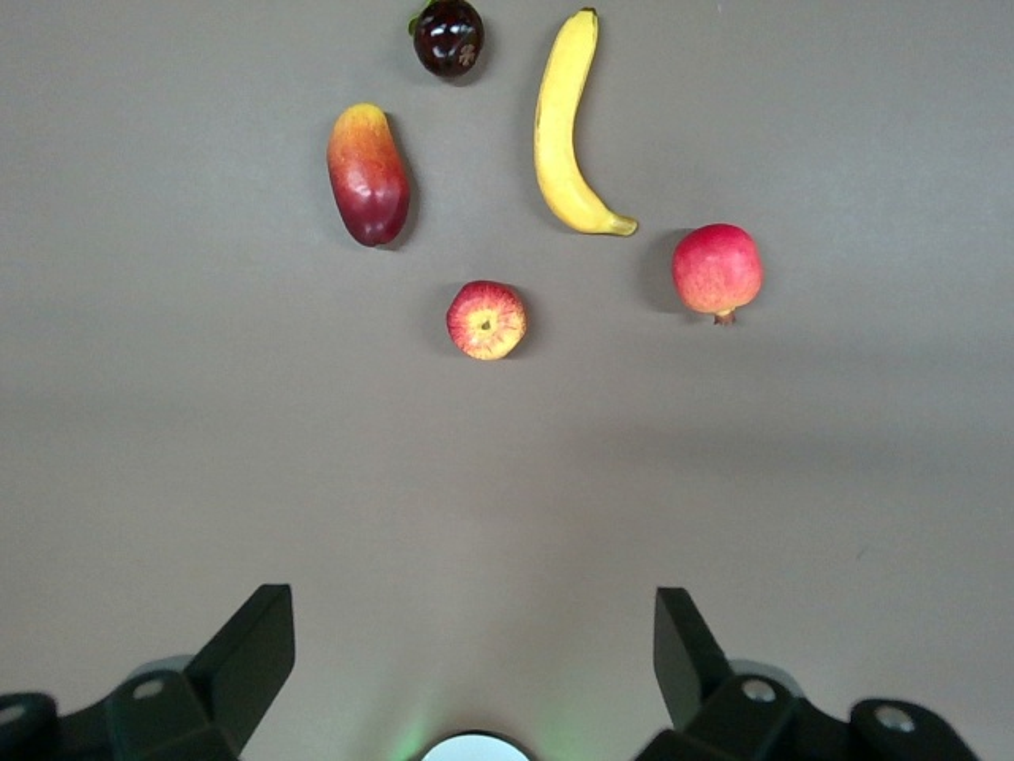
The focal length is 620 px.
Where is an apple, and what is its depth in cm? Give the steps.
Position in the image: (487, 324)
Endpoints: (447, 320), (525, 320)
Apparent size = 525 - 447 = 78 px
Real size ≈ 6.8 cm
Depth = focal length * real size / apparent size = 620 * 6.8 / 78 = 54.1 cm
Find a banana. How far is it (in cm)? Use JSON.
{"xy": [564, 189], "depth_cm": 53.6}
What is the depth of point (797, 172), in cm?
55.5
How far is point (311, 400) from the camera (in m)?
0.633
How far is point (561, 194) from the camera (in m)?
0.538
